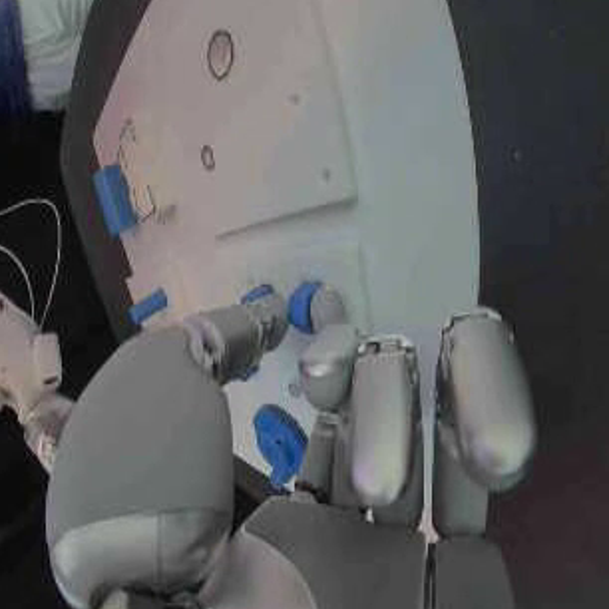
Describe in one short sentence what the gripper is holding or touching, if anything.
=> The gripper's fingertips are at a small blue piece on the pale board.
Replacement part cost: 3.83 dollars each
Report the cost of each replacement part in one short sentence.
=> Each replacement part costs 3.83 dollars.
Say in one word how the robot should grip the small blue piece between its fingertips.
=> Gently
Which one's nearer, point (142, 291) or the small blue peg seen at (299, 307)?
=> The small blue peg seen at (299, 307)
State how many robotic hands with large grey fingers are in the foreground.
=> One hand
